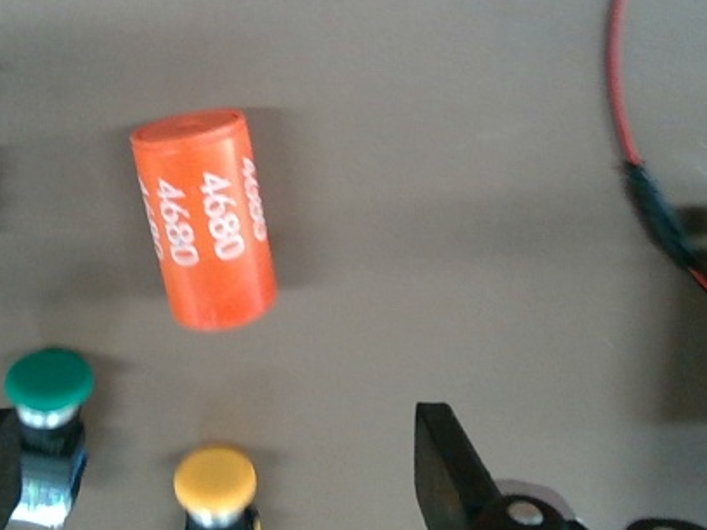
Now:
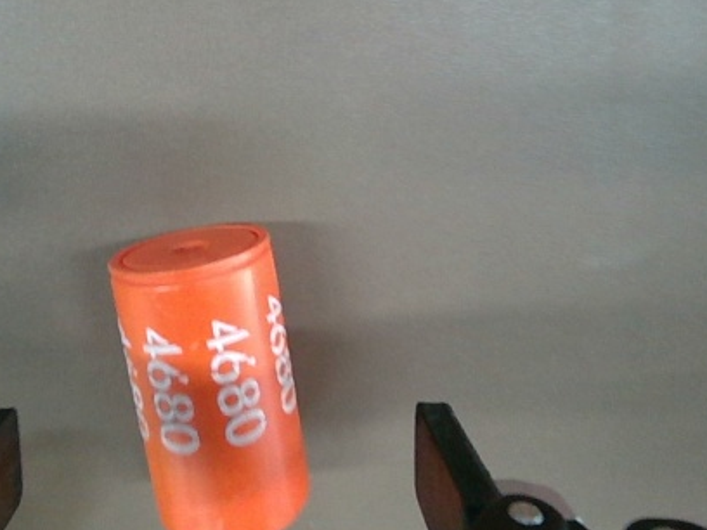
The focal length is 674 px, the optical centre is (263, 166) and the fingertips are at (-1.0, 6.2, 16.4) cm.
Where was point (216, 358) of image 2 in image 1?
[207, 199]
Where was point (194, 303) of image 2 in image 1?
[192, 162]
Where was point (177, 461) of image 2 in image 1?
[183, 271]
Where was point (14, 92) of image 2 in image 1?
[53, 12]
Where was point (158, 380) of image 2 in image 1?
[169, 215]
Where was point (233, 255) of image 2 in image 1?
[218, 128]
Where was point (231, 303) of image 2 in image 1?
[217, 162]
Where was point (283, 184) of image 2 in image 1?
[256, 79]
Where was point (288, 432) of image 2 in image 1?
[260, 252]
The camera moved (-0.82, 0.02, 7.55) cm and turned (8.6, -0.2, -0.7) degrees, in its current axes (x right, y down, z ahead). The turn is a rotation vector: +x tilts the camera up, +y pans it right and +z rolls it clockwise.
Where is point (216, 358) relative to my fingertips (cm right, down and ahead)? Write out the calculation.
Same point in image 1: (207, 199)
Lens distortion: small
Without the rotation = (207, 199) rotated by (-8.6, 0.2, 0.7) degrees = (207, 301)
Disparity in y = 301 - 358 = -57 px
Pixels from centre = 301 - 166 = 135 px
Depth = (focal length * move down - pixels from centre * move ahead) / disparity = (674 * 0.02 - 135 * 7.55) / (-57) = (13.48 - 1019.25) / (-57) = -1005.77 / (-57) = 17.6 cm
Right of the camera = (x - centre x) * depth / focal length = (216 - 263) * 17.6 / 674 = -1.2 cm
Down from the camera = (y - centre y) * depth / focal length = (358 - 166) * 17.6 / 674 = 5.0 cm
Offset = (right, down, depth) - fingertips = (-1.2, 5.0, 17.6) - (-1.0, 6.2, 16.4) = (-0.2, -1.2, 1.2) cm
Between the fingers? maybe
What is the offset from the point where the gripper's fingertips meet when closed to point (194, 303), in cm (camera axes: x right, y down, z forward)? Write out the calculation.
Same point in image 1: (192, 162)
Lens distortion: small
Without the rotation = (192, 162) rotated by (-8.6, 0.2, 0.7) degrees = (193, 263)
Disparity in y = 263 - 303 = -40 px
Pixels from centre = 263 - 166 = 97 px
Depth = (focal length * move down - pixels from centre * move ahead) / disparity = (674 * 0.02 - 97 * 7.55) / (-40) = (13.48 - 732.35) / (-40) = -718.87 / (-40) = 18.0 cm
Right of the camera = (x - centre x) * depth / focal length = (194 - 263) * 18.0 / 674 = -1.8 cm
Down from the camera = (y - centre y) * depth / focal length = (303 - 166) * 18.0 / 674 = 3.7 cm
Offset = (right, down, depth) - fingertips = (-1.8, 3.7, 18.0) - (-1.0, 6.2, 16.4) = (-0.8, -2.5, 1.6) cm
Between the fingers? no
